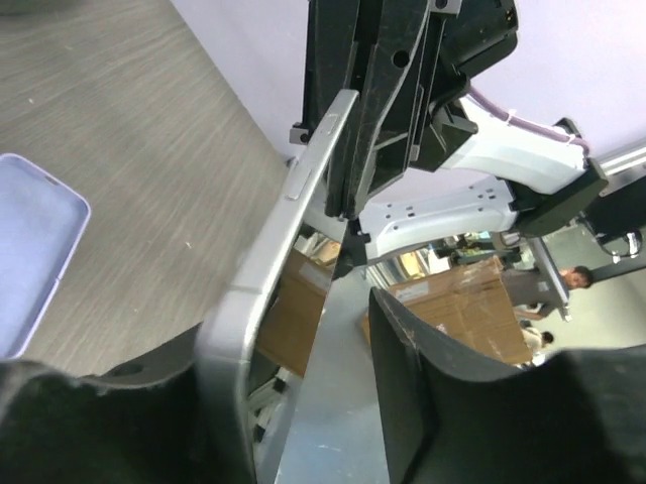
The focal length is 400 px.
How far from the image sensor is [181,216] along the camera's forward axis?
45.6 cm

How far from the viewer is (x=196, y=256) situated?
0.453 metres

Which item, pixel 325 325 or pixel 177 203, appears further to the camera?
pixel 325 325

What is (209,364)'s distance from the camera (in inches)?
2.65

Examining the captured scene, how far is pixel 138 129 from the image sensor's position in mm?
447

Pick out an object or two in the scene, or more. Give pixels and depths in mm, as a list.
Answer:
- phone (293, 202): 92 mm

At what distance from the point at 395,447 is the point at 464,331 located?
2.094 ft

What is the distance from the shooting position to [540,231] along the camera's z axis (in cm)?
50.3

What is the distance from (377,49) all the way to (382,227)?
0.331 meters

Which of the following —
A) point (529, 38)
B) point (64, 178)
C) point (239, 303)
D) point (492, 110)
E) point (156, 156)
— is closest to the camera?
point (239, 303)

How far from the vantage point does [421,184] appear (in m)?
0.820

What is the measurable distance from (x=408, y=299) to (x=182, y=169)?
1.630 ft

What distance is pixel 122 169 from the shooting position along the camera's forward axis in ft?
1.328

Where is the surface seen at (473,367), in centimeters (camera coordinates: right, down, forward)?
(2.6, 2.2, 7.0)

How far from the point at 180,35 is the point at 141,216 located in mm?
356

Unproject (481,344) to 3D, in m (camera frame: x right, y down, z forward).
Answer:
(0.271, 0.172, 0.676)

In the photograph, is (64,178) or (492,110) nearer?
(64,178)

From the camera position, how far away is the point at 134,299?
14.17 inches
